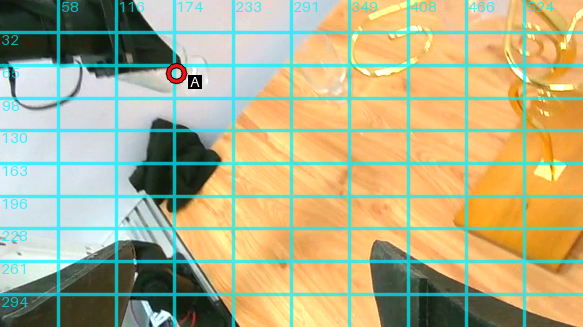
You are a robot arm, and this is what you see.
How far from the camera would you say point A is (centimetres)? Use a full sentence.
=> The range from the camera to point A is 51.1cm.
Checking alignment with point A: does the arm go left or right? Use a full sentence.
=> To grasp point A, the jaws have to slide left.
